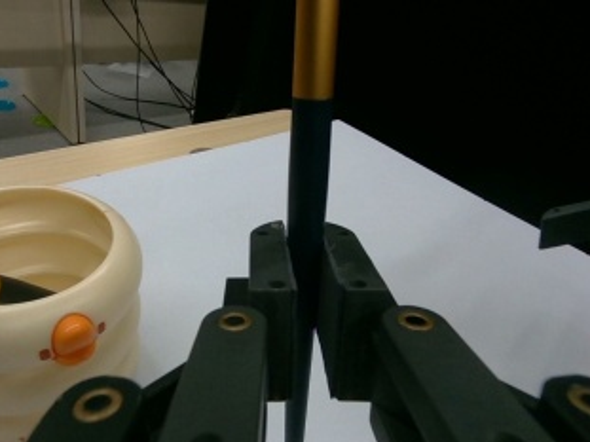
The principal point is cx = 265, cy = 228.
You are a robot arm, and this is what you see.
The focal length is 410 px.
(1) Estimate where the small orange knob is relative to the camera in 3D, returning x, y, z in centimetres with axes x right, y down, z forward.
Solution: (-7.4, 4.2, 15.9)
